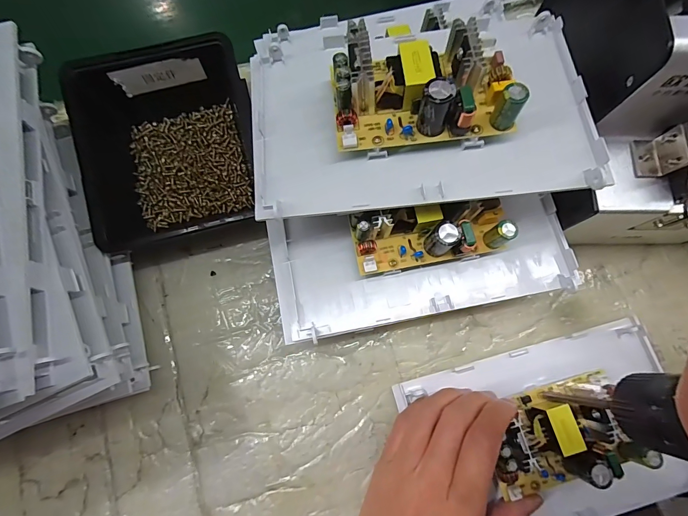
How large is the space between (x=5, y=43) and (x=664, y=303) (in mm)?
477

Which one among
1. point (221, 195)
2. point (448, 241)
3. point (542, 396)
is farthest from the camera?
point (221, 195)

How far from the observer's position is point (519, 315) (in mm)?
279

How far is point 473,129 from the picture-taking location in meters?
0.20

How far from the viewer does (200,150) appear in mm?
289

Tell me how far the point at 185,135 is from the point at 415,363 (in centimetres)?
26.3

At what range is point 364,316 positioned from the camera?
0.763 feet

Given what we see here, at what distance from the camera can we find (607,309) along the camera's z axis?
0.920 ft

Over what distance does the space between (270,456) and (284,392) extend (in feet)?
0.14

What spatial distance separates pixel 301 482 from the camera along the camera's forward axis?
0.809ft

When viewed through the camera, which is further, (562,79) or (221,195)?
(221,195)

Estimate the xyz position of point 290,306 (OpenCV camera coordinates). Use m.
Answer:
(-0.035, 0.032, 0.230)

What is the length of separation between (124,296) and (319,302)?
0.459 ft

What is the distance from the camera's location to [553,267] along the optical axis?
245 mm

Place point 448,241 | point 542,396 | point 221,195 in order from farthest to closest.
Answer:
point 221,195 > point 542,396 > point 448,241

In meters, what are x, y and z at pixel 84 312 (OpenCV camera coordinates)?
(-0.139, 0.029, 0.188)

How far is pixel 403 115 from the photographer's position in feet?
0.66

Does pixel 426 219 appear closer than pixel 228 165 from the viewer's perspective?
Yes

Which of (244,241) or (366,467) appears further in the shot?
(244,241)

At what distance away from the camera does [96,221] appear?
9.56 inches

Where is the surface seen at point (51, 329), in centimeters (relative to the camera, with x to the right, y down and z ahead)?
(-14.2, 3.5, 17.1)

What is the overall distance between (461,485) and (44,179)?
0.29 meters

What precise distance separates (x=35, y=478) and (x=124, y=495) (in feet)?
0.21
